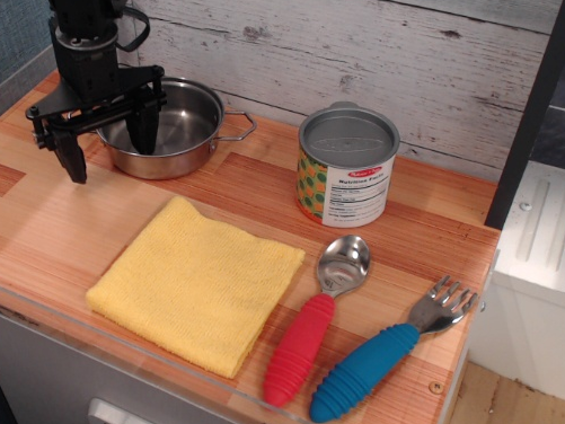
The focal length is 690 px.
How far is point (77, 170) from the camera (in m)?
0.493
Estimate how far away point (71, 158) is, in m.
0.483
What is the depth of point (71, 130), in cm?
47.4
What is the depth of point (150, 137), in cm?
51.1
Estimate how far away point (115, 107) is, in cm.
49.2
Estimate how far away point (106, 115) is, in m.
0.488
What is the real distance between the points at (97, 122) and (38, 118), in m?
0.045
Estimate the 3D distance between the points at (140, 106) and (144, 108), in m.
0.004
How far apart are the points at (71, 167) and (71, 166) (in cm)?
0.1
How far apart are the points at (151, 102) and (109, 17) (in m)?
0.074
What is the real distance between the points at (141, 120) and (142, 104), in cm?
1.2
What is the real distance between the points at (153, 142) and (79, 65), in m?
0.093
